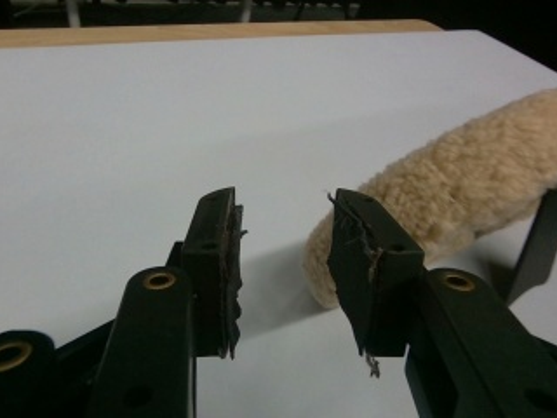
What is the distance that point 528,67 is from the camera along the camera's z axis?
0.56m

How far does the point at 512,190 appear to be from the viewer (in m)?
0.11

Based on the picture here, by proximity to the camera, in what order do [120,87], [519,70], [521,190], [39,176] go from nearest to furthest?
[521,190] < [39,176] < [120,87] < [519,70]

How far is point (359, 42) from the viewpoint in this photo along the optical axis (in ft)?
1.60

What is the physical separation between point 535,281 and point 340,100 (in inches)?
8.49

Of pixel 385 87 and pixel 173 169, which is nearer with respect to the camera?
pixel 173 169

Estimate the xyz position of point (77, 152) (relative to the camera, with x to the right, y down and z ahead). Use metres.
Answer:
(-0.131, -0.037, 0.237)

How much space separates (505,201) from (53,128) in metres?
0.26

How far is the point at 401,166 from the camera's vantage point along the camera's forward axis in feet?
0.40

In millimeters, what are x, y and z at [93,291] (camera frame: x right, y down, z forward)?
(-89, 40, 174)

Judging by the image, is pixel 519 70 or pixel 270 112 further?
pixel 519 70

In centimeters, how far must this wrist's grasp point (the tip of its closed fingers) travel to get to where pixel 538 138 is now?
7.9

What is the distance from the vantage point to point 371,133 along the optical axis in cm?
33.4

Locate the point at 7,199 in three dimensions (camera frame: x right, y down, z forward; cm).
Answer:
(-15.1, -0.5, 19.9)

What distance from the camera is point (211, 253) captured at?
74 millimetres

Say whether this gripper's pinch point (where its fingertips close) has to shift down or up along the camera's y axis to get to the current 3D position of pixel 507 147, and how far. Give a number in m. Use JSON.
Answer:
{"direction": "up", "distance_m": 0.025}

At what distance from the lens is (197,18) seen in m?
1.78

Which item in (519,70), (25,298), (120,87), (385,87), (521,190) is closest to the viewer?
(521,190)

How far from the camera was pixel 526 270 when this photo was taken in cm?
22.5

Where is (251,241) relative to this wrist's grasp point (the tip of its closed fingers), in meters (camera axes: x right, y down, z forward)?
(-0.017, 0.011, 0.105)

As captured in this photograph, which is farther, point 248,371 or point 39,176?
point 39,176

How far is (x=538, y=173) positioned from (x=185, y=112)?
0.801 feet

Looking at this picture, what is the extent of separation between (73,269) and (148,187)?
0.07 metres

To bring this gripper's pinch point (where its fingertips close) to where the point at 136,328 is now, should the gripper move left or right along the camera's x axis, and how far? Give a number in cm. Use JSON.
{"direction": "left", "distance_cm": 2.4}

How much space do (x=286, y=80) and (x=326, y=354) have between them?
27.0 cm

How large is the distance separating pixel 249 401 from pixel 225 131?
194mm

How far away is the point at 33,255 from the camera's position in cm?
18.0
